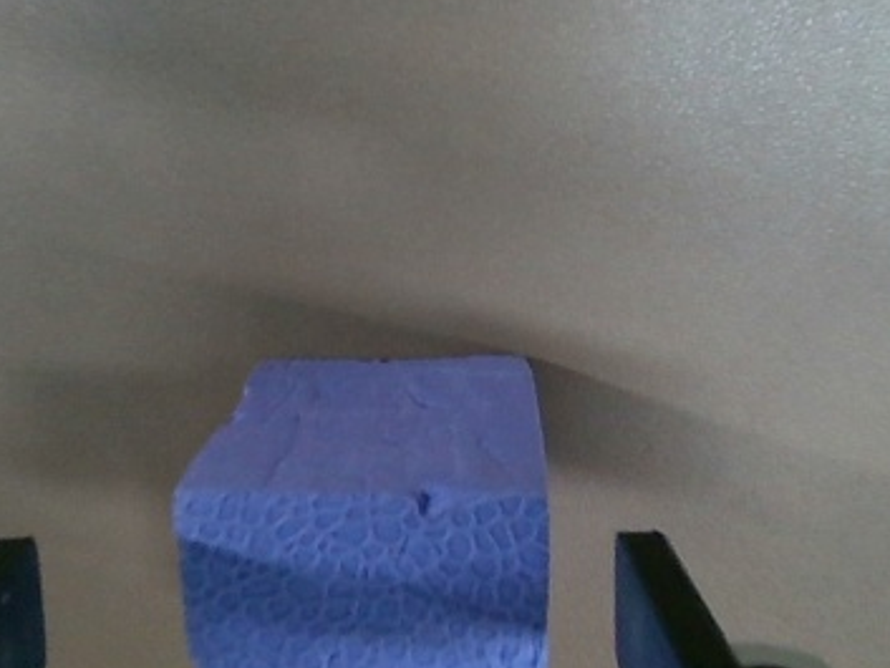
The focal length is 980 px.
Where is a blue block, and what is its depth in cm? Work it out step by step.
Position in the image: (364, 530)
Opposite edges: (182, 575), (545, 575)
Size in pixels = 545 - 182 = 363 px
True size ≈ 5.4 cm
Distance = focal length * true size / size in pixels = 980 * 5.4 / 363 = 14.6 cm
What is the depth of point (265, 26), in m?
0.194
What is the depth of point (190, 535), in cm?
14.5
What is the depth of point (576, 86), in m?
0.188
